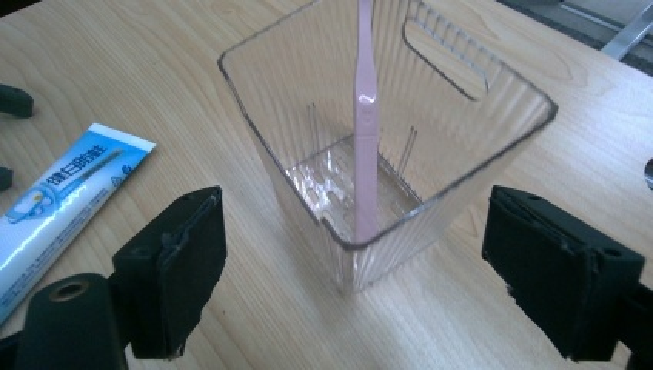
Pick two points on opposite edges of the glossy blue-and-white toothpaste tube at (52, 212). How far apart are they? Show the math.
True size ≈ 4.1 cm
Edges: (28, 191), (77, 233)
Size in the image = √((77 − 28)² + (233 − 191)²) = 65 px
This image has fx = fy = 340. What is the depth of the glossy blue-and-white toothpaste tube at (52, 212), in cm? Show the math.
Depth = focal length × true size ÷ size in the image = 340 × 4.1 ÷ 65 = 21.4 cm
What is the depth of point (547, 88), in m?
0.272
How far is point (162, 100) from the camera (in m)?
0.283
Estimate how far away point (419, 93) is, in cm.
17.4
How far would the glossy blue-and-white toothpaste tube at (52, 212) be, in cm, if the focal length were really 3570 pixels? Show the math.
Depth = focal length × true size ÷ size in the image = 3570 × 4.1 ÷ 65 = 225.2 cm
